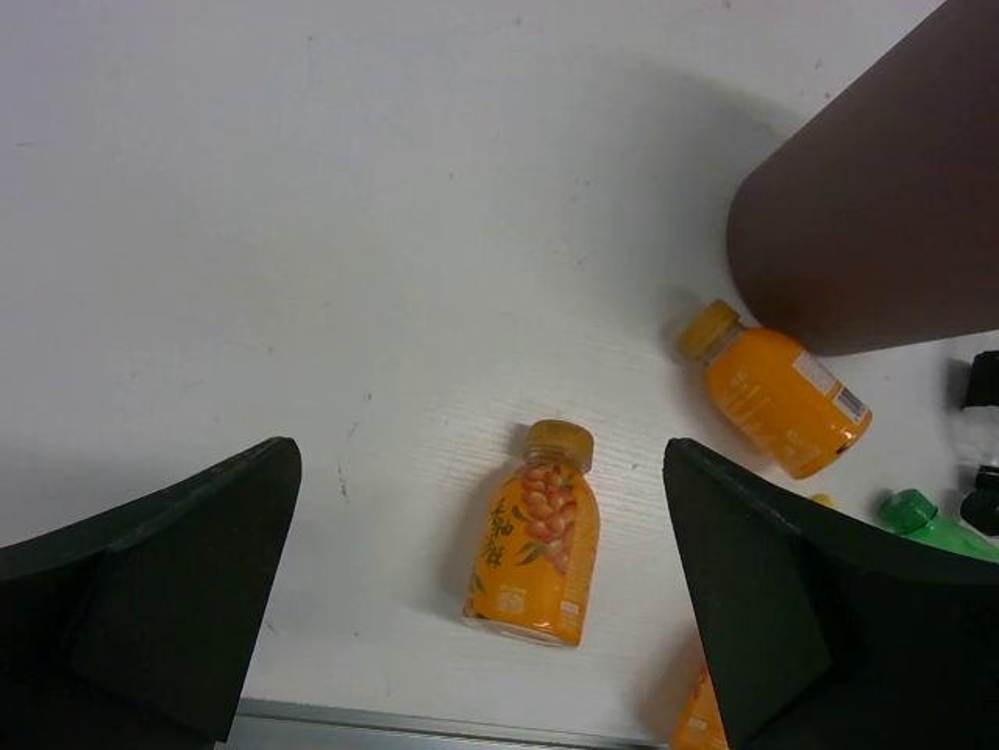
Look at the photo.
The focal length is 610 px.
In the real world, how long is the bottle at 528,586? Don't use digits.

eleven centimetres

Camera-to-white barcode label at 809,367 range? Don't use digits.

thirty-six centimetres

I'm wondering whether the bottle at 528,586 is less wide than 2.5 centimetres. (yes/no)

no

What's the distance to the bottle at 528,586 from the camera position? Don't use digits.

twenty-nine centimetres

